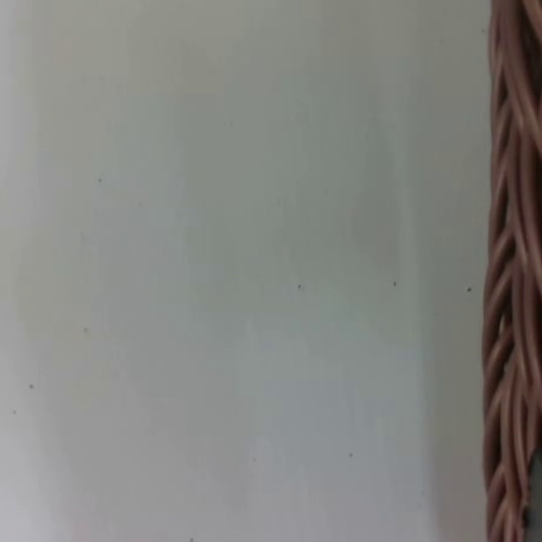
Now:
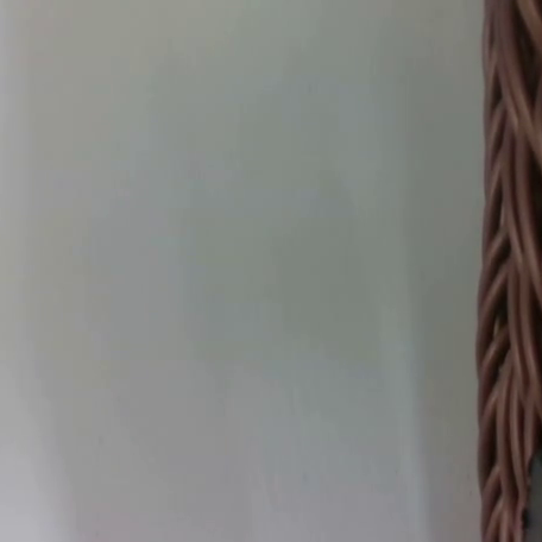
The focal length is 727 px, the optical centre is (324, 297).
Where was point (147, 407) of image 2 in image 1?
[133, 213]
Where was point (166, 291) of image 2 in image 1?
[144, 91]
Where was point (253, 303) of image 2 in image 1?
[239, 106]
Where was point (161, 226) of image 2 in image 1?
[133, 18]
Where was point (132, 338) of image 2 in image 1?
[111, 140]
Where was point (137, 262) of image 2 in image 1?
[110, 57]
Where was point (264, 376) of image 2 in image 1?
[254, 184]
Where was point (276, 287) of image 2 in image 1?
[262, 88]
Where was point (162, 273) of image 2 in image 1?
[138, 71]
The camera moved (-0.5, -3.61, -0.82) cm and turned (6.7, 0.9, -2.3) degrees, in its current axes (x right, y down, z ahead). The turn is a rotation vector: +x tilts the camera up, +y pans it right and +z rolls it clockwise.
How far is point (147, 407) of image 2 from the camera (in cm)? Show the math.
Same point in image 1: (133, 213)
Lens distortion: small
Without the rotation = (133, 213) rotated by (-6.7, -0.9, 2.3) degrees = (124, 290)
Disparity in y = 290 - 407 = -117 px
Pixels from centre = 290 - 297 = -7 px
Depth = (focal length * move down - pixels from centre * move ahead) / disparity = (727 * (-3.61) - (-7) * (-0.82)) / (-117) = (-2624.47 - 5.74) / (-117) = -2630.21 / (-117) = 22.5 cm
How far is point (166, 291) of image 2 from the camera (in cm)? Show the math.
Same point in image 1: (144, 91)
Lens distortion: small
Without the rotation = (144, 91) rotated by (-6.7, -0.9, 2.3) degrees = (143, 173)
Disparity in y = 173 - 291 = -118 px
Pixels from centre = 173 - 297 = -124 px
Depth = (focal length * move down - pixels from centre * move ahead) / disparity = (727 * (-3.61) - (-124) * (-0.82)) / (-118) = (-2624.47 - 101.68) / (-118) = -2726.15 / (-118) = 23.1 cm
